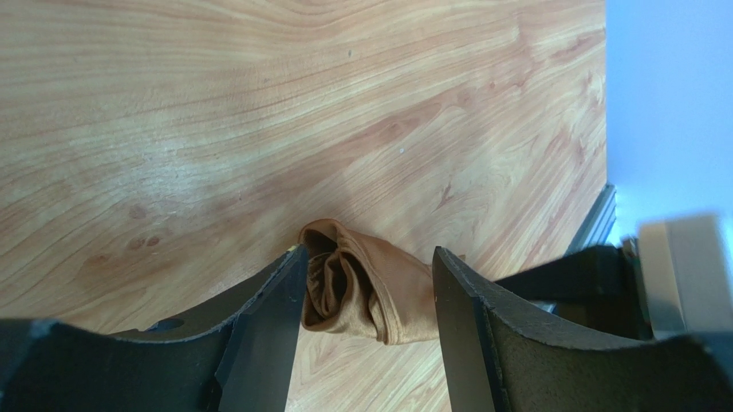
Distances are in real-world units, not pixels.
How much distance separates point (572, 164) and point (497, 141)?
0.24 metres

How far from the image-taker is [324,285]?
17.4 centimetres

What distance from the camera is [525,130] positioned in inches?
14.50

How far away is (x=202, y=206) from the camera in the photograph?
0.464 feet

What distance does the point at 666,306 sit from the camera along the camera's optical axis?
0.393ft

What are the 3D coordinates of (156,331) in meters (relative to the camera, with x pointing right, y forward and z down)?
(-0.040, 0.069, 0.023)

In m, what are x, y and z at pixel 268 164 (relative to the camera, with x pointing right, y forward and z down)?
(-0.045, 0.161, -0.019)

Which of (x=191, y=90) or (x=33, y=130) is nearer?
(x=33, y=130)

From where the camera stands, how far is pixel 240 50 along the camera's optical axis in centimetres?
14.7

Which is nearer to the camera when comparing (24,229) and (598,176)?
(24,229)

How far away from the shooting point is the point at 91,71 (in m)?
0.11

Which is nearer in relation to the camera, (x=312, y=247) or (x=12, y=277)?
(x=12, y=277)

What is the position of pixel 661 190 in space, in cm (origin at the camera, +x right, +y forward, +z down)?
(51.4, 65.3, -3.4)

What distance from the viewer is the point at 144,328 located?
130mm

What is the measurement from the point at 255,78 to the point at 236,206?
53 mm

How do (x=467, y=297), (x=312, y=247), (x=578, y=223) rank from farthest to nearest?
(x=578, y=223) > (x=312, y=247) > (x=467, y=297)

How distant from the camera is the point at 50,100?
106mm

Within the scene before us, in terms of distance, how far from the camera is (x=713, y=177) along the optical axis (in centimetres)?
59.7

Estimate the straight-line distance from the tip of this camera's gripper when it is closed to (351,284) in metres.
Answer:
0.03

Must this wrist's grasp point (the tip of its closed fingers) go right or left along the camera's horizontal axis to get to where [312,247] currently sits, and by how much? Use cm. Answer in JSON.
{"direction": "left", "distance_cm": 2.8}

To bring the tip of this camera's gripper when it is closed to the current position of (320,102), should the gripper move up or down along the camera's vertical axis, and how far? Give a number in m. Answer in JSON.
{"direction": "up", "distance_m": 0.070}

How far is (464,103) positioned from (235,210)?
194 mm

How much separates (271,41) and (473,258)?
0.746 feet

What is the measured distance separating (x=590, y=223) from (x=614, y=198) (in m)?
0.15

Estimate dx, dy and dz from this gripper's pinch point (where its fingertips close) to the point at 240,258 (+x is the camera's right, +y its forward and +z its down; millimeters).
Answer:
(-54, 5, 2)

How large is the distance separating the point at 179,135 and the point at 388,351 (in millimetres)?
174

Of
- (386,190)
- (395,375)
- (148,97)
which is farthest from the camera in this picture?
(395,375)
